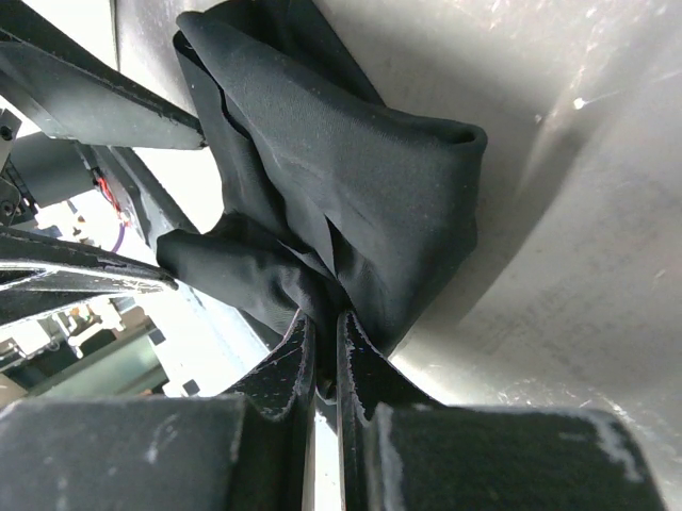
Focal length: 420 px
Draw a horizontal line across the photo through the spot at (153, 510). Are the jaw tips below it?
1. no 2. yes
1.
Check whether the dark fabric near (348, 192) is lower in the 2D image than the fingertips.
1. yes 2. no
2.
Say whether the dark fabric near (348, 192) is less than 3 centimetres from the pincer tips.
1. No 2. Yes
1.
